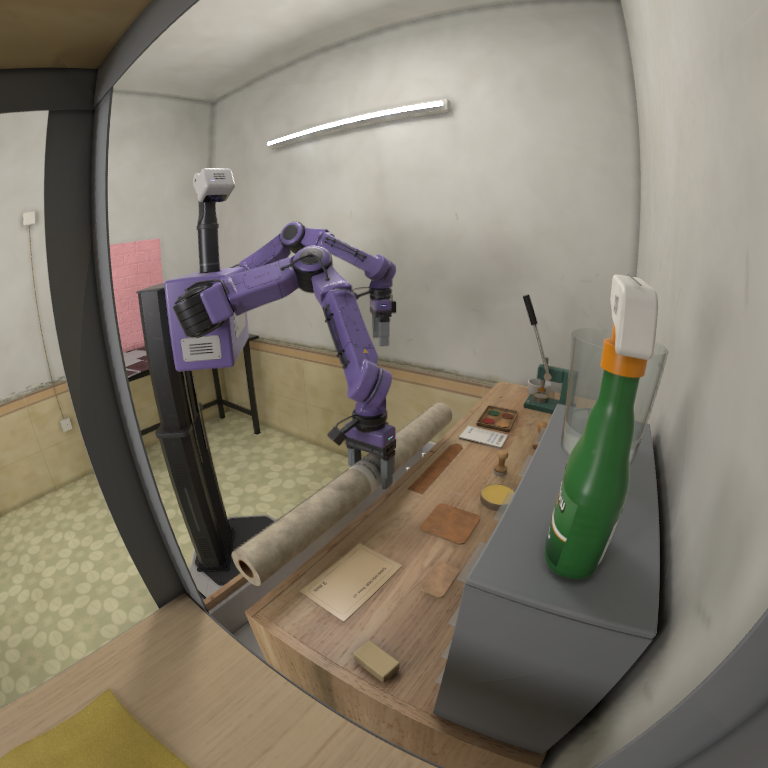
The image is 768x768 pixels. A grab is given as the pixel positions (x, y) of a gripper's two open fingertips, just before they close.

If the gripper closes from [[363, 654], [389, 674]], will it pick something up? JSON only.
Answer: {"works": false, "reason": "too_narrow"}

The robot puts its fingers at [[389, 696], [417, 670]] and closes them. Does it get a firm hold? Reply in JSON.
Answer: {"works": false, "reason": "misses"}

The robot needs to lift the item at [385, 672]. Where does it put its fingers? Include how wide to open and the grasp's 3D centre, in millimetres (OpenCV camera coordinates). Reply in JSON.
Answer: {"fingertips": [[362, 675], [390, 652]], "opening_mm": 57, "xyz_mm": [-11, 396, 449]}

